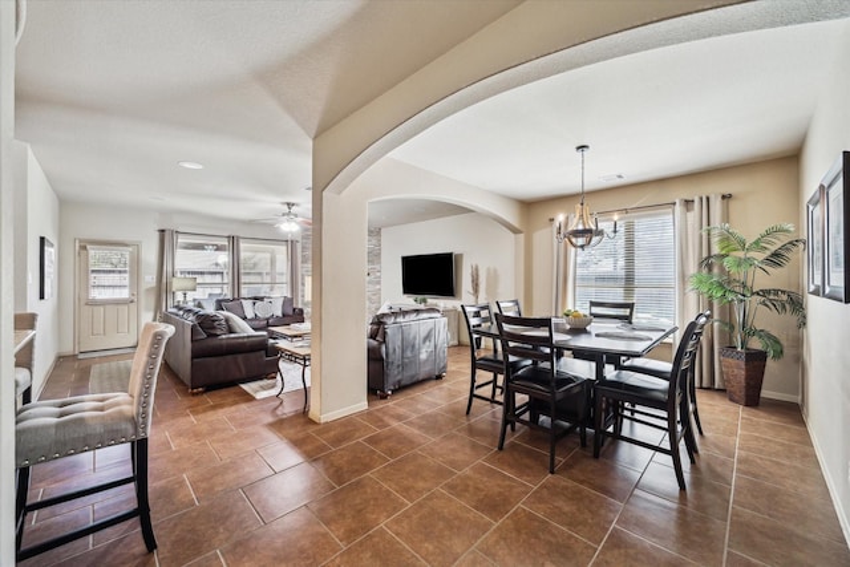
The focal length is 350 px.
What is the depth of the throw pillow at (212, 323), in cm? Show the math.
Endpoints: (196, 323), (227, 323)
Real span ≈ 33.8 cm
Span in pixels = 227 - 196 = 31 px
Distance = focal length * real span / span in pixels = 350 * 33.8 / 31 = 381.6 cm
